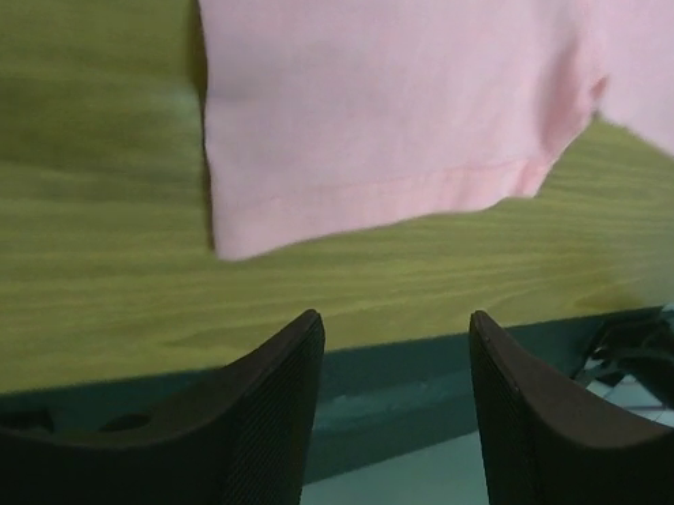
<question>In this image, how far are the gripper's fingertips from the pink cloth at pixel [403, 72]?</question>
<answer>3.9 inches</answer>
